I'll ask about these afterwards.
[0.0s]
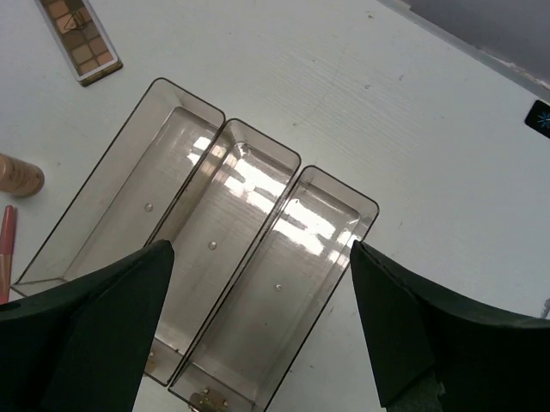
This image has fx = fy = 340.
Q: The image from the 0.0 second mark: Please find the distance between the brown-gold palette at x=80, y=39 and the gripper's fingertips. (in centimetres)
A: 37.4 centimetres.
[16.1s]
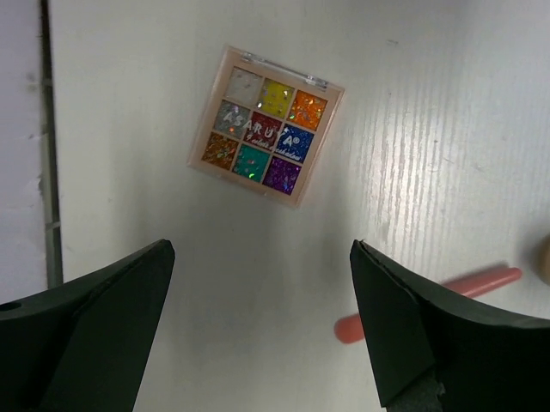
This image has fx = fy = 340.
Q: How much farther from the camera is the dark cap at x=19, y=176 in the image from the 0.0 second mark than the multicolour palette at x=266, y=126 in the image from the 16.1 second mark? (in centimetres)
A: 13.2 centimetres.
